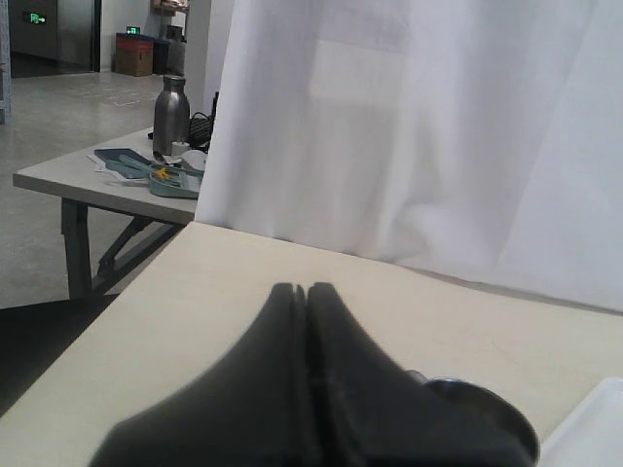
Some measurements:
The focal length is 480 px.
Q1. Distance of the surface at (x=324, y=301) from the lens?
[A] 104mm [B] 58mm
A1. [A]

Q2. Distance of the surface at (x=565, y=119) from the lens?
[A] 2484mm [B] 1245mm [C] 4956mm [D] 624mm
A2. [D]

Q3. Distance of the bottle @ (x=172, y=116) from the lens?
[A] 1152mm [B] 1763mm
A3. [A]

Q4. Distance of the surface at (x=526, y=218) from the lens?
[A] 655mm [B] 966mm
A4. [A]

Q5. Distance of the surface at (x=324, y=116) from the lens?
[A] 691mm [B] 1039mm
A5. [A]

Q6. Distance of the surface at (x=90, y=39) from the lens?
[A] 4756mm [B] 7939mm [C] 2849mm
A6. [A]

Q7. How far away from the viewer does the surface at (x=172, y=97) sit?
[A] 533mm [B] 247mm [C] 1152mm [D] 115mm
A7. [C]

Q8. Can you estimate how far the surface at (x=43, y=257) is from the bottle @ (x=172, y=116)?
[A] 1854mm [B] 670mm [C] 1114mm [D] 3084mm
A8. [C]

